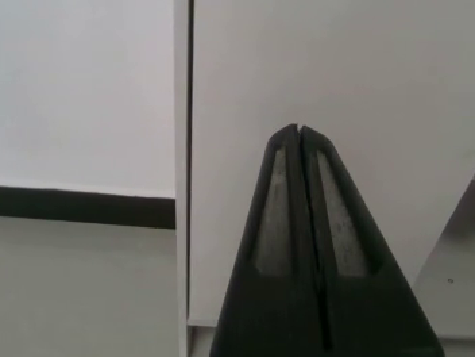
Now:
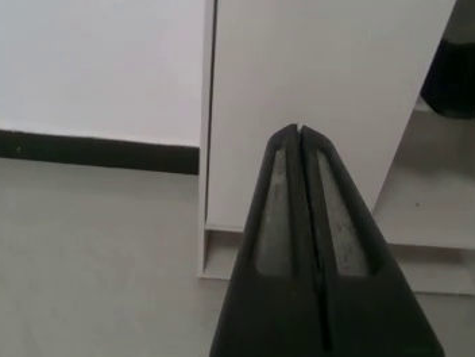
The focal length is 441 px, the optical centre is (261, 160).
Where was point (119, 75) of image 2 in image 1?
[83, 119]
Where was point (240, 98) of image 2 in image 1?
[224, 184]
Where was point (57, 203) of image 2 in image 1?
[11, 271]
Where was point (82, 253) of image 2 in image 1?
[38, 340]
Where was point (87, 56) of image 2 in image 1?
[42, 97]
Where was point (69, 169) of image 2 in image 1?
[29, 226]
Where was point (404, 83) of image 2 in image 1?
[453, 161]
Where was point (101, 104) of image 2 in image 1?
[64, 153]
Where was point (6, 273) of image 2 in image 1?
out of view
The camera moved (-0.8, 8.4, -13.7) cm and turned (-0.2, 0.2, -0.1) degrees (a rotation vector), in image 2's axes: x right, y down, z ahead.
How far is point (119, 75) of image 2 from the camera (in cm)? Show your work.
Match in image 1: (83, 119)
Lens distortion: small
With the camera's turn undone = (83, 119) rotated by (0.2, -0.2, 0.1) degrees = (81, 117)
Shift in y = 117 - 75 = 42 px
Pixels from centre = 117 - 160 = -43 px
Depth = (focal length × move down - pixels from centre × move ahead) / shift = (441 × 8.4 - (-43) × (-13.7)) / 42 = (3704.4 - 589.1) / 42 = 3115.3 / 42 = 74.2 cm
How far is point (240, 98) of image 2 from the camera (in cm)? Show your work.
Match in image 1: (224, 184)
Lens distortion: small
With the camera's turn undone = (224, 184) rotated by (0.2, -0.2, 0.1) degrees = (222, 182)
Shift in y = 182 - 98 = 84 px
Pixels from centre = 182 - 160 = 22 px
Depth = (focal length × move down - pixels from centre × move ahead) / shift = (441 × 8.4 - 22 × (-13.7)) / 84 = (3704.4 - (-301.4)) / 84 = 4005.8 / 84 = 47.7 cm
